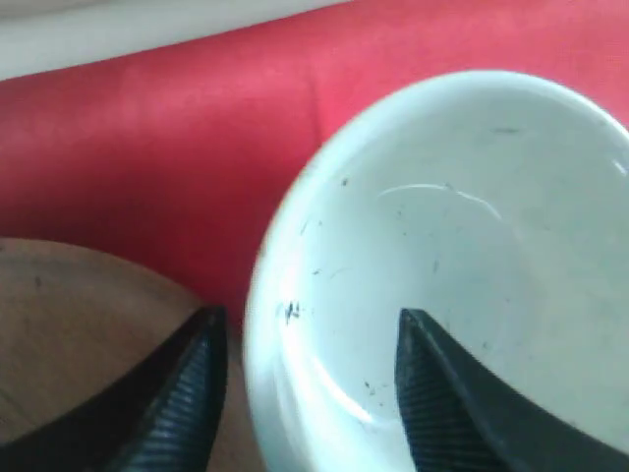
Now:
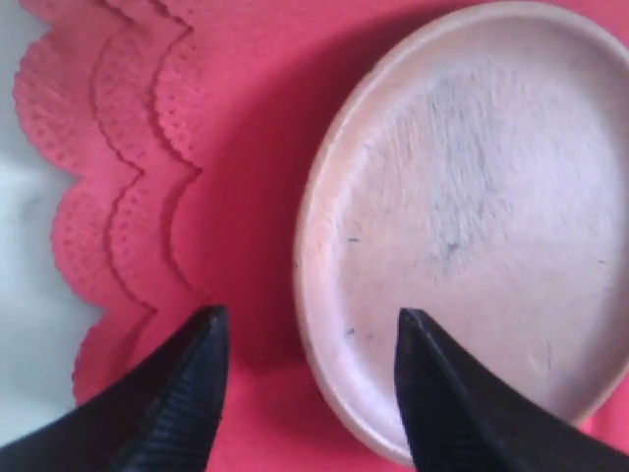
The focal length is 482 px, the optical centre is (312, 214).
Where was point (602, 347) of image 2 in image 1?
out of view
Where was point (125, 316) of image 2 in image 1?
out of view
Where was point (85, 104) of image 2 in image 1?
out of view
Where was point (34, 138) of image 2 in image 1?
out of view
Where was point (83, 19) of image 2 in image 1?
out of view
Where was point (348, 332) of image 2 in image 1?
out of view
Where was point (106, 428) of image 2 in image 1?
on the gripper
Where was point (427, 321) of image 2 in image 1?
on the gripper
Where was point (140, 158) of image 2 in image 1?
out of view
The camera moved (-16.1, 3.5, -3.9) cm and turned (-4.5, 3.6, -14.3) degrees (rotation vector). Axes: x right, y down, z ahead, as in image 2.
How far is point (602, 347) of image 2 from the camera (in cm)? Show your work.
Same point in image 1: out of view, so can't triangulate
Depth by eye: about 18.2 cm
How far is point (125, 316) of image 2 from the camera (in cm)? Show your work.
Same point in image 1: out of view, so can't triangulate
Depth by eye: about 13.0 cm
